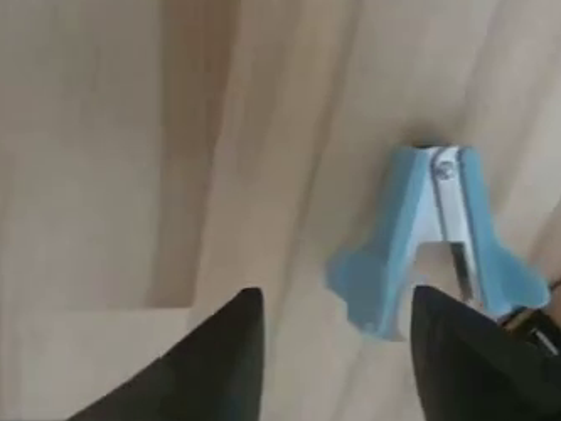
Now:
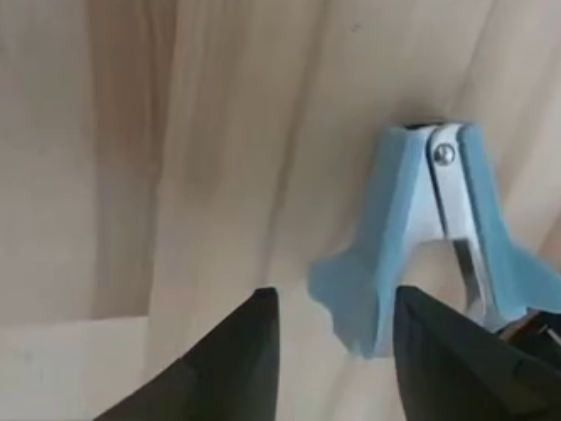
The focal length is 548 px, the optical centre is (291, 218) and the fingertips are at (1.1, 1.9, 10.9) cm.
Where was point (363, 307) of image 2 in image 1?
[372, 296]
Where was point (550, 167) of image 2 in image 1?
[536, 184]
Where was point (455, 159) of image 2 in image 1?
[455, 174]
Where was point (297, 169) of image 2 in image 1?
[321, 178]
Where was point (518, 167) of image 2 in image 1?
[508, 183]
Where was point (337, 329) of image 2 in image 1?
[350, 315]
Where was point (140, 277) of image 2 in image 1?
[187, 270]
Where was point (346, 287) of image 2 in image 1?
[358, 279]
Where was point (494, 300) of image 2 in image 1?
[483, 295]
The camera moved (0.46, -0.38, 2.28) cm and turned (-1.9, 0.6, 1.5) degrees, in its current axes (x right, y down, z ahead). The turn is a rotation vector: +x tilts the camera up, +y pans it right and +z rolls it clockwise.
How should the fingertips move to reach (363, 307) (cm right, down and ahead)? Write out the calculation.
Match in image 1: (372, 296)
Lens distortion: small
With the camera's turn undone = (372, 296) rotated by (1.9, -0.6, -1.5) degrees = (368, 275)
Disparity in y = 275 - 307 = -32 px
Pixels from centre = 275 - 218 = 57 px
Depth = (focal length * move down - pixels from centre * move ahead) / disparity = (548 * (-0.38) - 57 * 2.28) / (-32) = (-208.24 - 129.96) / (-32) = -338.2 / (-32) = 10.6 cm
Right of the camera = (x - centre x) * depth / focal length = (363 - 291) * 10.6 / 548 = 1.4 cm
Down from the camera = (y - centre y) * depth / focal length = (307 - 218) * 10.6 / 548 = 1.7 cm
Offset = (right, down, depth) - fingertips = (1.4, 1.7, 10.6) - (1.1, 1.9, 10.9) = (0.3, -0.2, -0.3) cm
Between the fingers? yes
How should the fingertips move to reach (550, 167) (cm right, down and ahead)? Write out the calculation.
Match in image 1: (536, 184)
Lens distortion: small
With the camera's turn undone = (536, 184) rotated by (1.9, -0.6, -1.5) degrees = (529, 160)
Disparity in x = 529 - 550 = -21 px
Pixels from centre = 529 - 291 = 238 px
Depth = (focal length * move right - pixels from centre * move ahead) / disparity = (548 * 0.46 - 238 * 2.28) / (-21) = (252.08 - 542.64) / (-21) = -290.56 / (-21) = 13.8 cm
Right of the camera = (x - centre x) * depth / focal length = (550 - 291) * 13.8 / 548 = 6.5 cm
Down from the camera = (y - centre y) * depth / focal length = (167 - 218) * 13.8 / 548 = -1.3 cm
Offset = (right, down, depth) - fingertips = (6.5, -1.3, 13.8) - (1.1, 1.9, 10.9) = (5.4, -3.2, 2.9) cm
Between the fingers? no
